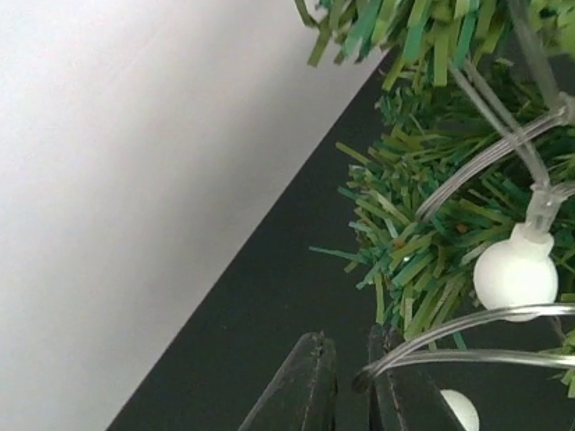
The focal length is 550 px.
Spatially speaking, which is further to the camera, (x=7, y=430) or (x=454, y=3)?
(x=7, y=430)

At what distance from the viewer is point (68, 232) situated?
16.49 inches

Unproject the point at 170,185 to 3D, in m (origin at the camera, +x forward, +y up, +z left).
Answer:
(0.454, 0.025, 0.093)

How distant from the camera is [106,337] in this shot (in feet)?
1.54

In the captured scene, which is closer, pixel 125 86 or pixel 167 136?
pixel 125 86

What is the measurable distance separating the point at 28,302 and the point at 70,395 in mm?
97

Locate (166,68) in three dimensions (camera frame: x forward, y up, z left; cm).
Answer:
(41.4, 11.0, 9.0)

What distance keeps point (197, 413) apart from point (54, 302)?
139 millimetres

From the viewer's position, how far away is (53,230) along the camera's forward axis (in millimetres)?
411

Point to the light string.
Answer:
[384,367]

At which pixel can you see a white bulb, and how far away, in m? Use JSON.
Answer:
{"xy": [514, 271], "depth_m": 0.098}

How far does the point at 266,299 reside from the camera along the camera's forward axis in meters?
0.47

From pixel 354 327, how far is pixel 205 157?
7.24 inches

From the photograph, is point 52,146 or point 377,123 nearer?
point 52,146

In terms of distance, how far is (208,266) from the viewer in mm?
505

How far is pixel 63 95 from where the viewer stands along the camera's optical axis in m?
0.38

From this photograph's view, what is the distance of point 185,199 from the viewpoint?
1.535 ft

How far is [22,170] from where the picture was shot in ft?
1.26

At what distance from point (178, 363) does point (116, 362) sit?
0.05m
